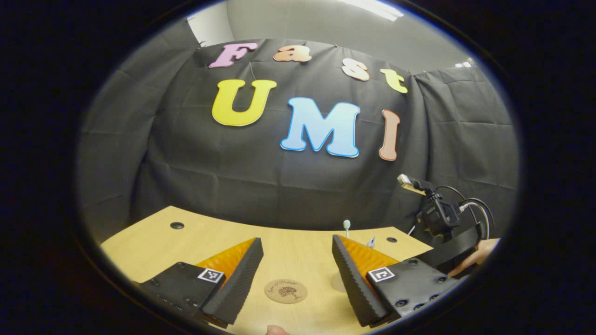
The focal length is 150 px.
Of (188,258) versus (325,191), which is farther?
(325,191)

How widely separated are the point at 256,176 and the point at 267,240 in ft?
1.196

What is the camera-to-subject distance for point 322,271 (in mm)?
340

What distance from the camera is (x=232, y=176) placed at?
2.324 feet

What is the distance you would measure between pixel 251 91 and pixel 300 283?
0.995m

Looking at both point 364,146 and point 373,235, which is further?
point 364,146

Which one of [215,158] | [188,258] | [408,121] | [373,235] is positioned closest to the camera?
[188,258]

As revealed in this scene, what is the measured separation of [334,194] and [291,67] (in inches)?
36.40

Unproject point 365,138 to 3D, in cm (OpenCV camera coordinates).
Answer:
(39.4, -21.0, 78.2)

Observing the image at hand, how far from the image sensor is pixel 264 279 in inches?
10.73

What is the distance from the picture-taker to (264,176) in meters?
0.732

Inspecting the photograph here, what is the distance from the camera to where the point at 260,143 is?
73.4 centimetres

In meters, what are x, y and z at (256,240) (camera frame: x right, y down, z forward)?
(-0.042, 0.081, 0.132)

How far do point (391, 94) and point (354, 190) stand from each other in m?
0.847

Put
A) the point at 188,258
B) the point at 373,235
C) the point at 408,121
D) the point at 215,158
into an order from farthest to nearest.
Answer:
the point at 408,121 → the point at 215,158 → the point at 373,235 → the point at 188,258

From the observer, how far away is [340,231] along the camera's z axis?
645 mm

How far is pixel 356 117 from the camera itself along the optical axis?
0.772m

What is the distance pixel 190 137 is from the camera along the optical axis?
67.2 centimetres

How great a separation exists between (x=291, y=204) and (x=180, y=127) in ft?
2.779

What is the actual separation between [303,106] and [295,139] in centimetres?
22.2

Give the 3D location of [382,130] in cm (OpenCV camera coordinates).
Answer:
(53.3, -28.9, 79.1)

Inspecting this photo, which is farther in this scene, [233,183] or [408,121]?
[408,121]

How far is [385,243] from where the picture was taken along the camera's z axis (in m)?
0.496
